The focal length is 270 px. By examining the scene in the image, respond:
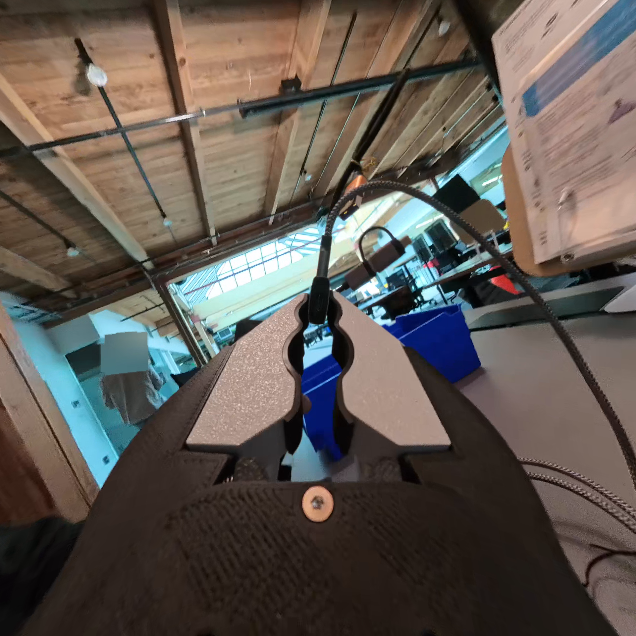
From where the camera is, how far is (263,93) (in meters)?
2.997

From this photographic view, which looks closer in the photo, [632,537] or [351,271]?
[632,537]

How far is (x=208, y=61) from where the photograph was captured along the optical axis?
242.6 cm

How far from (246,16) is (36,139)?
6.492ft

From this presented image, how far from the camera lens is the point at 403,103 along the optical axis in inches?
179.56

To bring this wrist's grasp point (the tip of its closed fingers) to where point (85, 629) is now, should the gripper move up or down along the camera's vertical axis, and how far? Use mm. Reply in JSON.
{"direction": "down", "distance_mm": 57}

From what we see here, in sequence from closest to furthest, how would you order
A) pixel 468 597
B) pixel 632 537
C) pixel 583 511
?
1. pixel 468 597
2. pixel 632 537
3. pixel 583 511

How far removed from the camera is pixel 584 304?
43.9 centimetres

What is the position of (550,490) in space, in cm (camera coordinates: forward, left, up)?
(18.7, -16.3, -12.1)

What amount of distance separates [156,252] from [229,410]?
575.4 cm

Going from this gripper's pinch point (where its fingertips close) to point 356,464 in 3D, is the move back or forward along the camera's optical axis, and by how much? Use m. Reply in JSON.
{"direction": "forward", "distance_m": 0.178}

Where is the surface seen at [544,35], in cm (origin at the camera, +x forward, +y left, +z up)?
(39.1, -33.2, 41.3)

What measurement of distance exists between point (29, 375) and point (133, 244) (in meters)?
4.104

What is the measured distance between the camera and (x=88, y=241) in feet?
12.458

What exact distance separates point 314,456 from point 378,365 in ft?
1.230

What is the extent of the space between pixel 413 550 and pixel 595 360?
382 millimetres

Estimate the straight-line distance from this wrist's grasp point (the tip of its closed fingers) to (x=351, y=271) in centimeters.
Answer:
14.0

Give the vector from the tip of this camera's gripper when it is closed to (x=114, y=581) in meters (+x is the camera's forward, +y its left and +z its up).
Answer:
(-0.112, 0.031, -0.055)

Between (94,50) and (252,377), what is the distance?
3.233 metres

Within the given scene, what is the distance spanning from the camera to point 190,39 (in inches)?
87.15

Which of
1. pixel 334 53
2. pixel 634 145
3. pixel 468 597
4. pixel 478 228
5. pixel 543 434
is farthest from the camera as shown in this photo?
pixel 334 53

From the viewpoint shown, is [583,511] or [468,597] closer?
[468,597]

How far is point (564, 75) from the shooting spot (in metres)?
0.357

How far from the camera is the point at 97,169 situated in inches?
113.05

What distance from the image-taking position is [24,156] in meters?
2.412

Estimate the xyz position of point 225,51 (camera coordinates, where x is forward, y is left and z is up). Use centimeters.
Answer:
(241.7, 83.9, 241.4)

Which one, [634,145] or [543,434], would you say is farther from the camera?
[634,145]
